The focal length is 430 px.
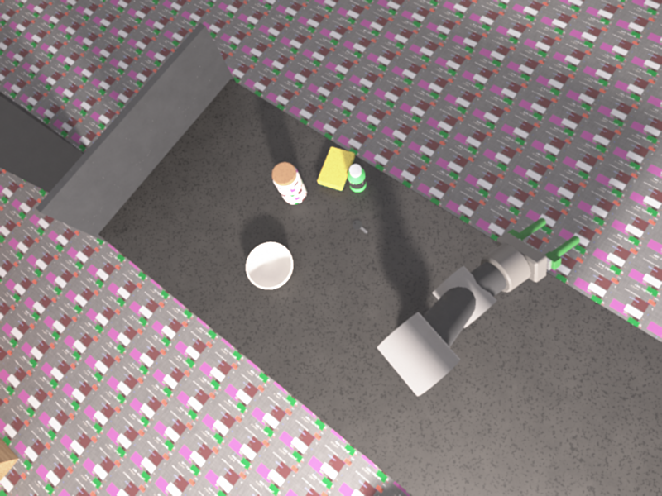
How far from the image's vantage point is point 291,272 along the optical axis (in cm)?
109.2

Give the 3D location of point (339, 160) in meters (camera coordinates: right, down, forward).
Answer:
(0.024, -0.236, 1.171)

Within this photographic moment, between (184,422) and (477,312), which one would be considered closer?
(477,312)

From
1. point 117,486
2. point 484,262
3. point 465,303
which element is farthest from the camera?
point 117,486

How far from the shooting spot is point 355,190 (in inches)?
45.64

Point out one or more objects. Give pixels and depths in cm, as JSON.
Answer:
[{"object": "bowl", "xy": [269, 265], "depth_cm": 113.9}, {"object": "jar", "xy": [289, 183], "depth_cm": 105.5}, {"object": "bottle", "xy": [357, 178], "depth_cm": 109.6}, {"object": "sponge", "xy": [336, 169], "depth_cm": 116.5}]

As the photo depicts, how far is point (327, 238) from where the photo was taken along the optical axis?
1142mm

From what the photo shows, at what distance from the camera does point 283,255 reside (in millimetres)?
1132

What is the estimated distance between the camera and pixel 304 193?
1.164 meters

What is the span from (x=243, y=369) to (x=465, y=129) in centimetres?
153.1

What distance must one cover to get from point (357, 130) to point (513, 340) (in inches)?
56.67

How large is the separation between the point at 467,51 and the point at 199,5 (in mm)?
1553

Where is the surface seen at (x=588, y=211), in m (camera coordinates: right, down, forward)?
(1.138, -0.163, 1.910)

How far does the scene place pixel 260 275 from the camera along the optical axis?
3.708 ft

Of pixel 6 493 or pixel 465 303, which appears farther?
pixel 6 493

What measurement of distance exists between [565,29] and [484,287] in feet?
6.740

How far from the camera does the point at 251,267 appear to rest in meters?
1.121

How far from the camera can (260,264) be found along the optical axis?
113.9 cm
